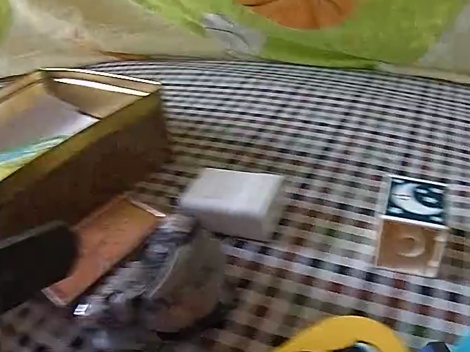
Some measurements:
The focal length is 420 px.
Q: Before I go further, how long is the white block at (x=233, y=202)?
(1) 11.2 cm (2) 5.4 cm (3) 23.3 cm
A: 2
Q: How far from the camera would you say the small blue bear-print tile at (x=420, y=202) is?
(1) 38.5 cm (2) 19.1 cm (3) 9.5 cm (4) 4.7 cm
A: 2
